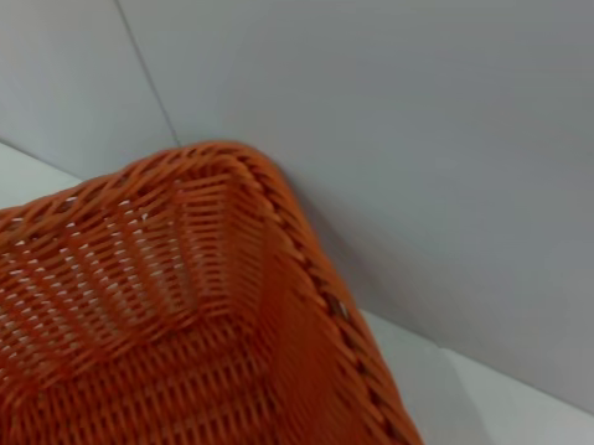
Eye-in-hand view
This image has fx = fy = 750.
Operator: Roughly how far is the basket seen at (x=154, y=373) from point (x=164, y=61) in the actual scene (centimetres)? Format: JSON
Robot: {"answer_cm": 14.5}
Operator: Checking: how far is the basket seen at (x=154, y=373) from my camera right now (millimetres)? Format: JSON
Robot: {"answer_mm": 356}
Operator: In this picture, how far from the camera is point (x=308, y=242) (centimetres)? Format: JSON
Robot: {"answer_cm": 28.1}
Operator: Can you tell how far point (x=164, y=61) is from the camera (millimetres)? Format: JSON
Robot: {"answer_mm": 318}
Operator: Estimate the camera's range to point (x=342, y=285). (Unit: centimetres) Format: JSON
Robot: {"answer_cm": 26.7}
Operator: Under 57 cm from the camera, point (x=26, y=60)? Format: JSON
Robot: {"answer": true}
